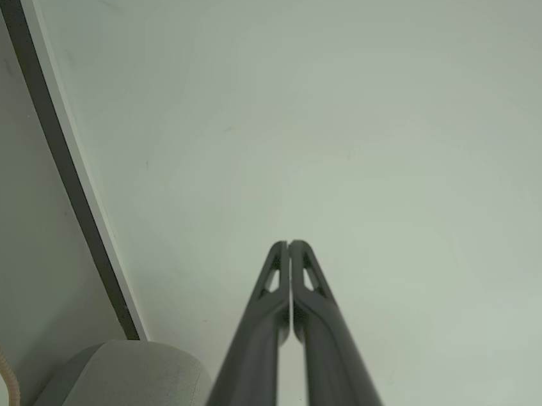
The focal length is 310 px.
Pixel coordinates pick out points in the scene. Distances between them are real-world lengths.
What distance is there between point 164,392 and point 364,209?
544mm

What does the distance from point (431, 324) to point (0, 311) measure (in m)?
0.99

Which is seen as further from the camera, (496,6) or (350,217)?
(350,217)

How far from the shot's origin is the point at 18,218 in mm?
582

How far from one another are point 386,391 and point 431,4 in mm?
1092

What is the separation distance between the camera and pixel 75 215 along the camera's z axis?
28.77 inches

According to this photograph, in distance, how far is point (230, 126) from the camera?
61.2cm

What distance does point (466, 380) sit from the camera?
3.108 ft

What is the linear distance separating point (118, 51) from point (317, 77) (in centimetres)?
34.9

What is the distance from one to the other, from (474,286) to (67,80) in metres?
1.01

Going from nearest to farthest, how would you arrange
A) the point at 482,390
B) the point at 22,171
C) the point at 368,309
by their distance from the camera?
the point at 22,171 → the point at 368,309 → the point at 482,390

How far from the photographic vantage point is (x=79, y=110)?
61.5 cm

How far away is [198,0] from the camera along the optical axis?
1.699ft

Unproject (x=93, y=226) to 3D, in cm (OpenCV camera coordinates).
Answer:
(-41.4, 5.6, 73.5)

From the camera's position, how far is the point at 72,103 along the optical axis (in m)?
0.61

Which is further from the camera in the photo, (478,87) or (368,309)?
(368,309)

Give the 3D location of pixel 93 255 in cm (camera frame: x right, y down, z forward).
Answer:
(-44.4, 13.2, 78.2)

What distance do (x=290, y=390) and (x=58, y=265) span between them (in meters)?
0.78

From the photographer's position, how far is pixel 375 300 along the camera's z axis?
0.80 meters

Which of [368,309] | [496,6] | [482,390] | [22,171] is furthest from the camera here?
[482,390]

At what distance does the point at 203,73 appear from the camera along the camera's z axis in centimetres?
56.8

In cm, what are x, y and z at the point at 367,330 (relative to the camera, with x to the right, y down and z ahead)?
(27.9, 36.6, 85.8)

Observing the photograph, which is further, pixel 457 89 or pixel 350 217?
pixel 350 217
